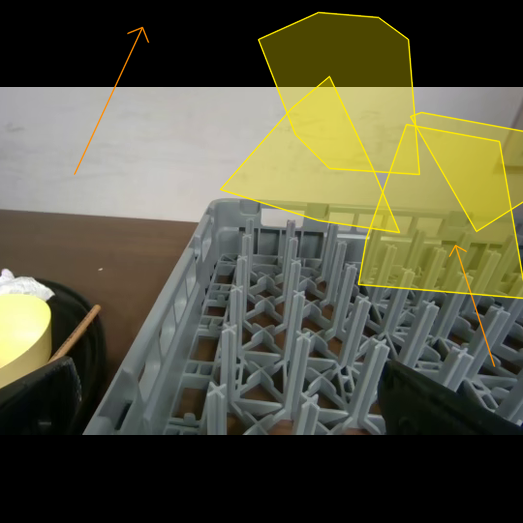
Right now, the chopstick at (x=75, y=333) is 0.280 meters from the gripper tips.
